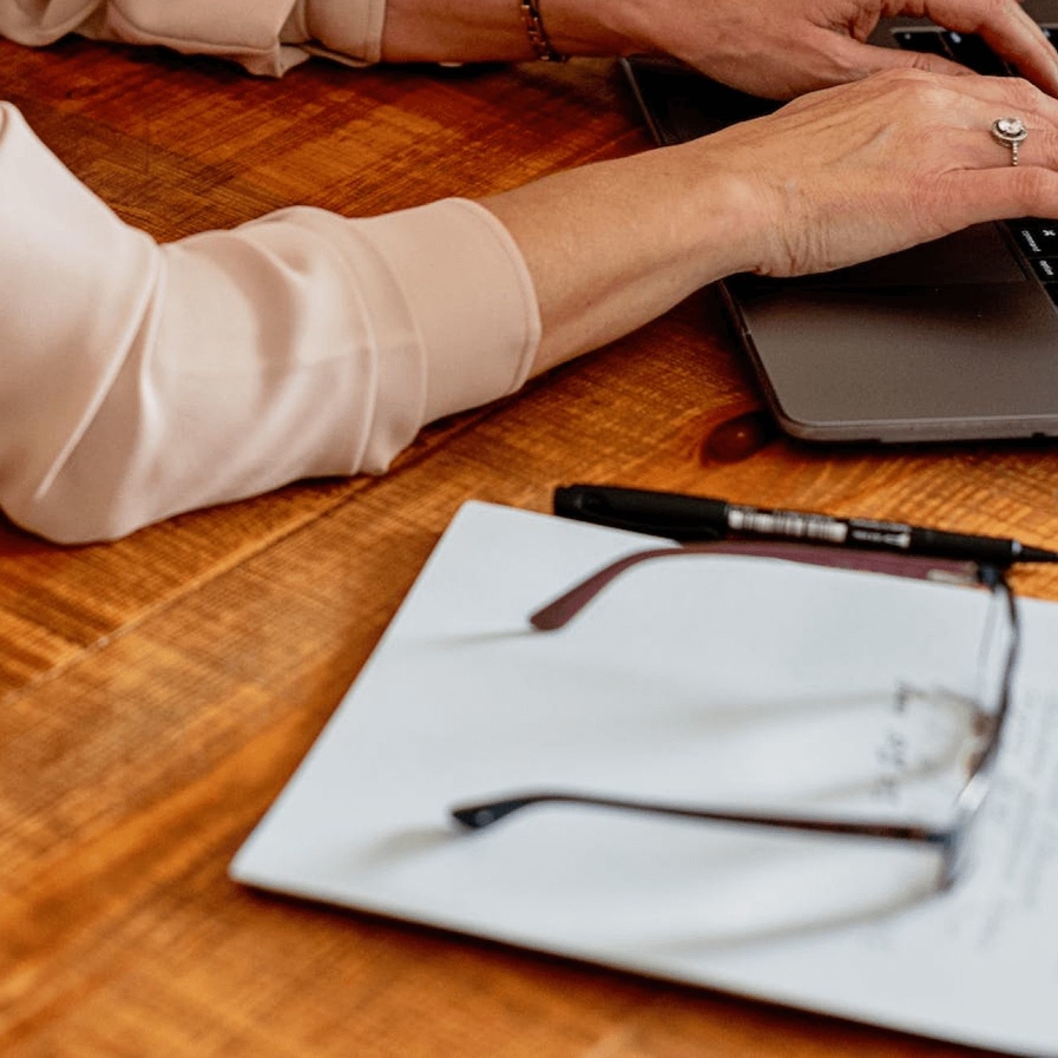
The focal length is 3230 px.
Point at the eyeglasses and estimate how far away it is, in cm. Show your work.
Location: (862, 828)
Opposite edges: (448, 813), (1011, 685)
Span in pixels = √((1011 − 448)² + (813 − 685)²) = 577 px
True span ≈ 14.9 cm
Depth = focal length × true span / span in pixels = 3230 × 14.9 / 577 = 83.4 cm
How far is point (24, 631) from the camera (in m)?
0.870
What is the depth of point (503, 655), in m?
0.850
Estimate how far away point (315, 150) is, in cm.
106.5
